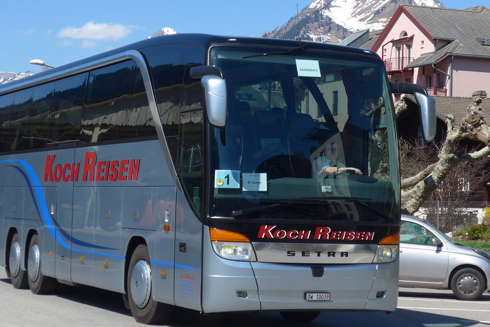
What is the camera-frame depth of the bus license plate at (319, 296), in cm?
1492.9
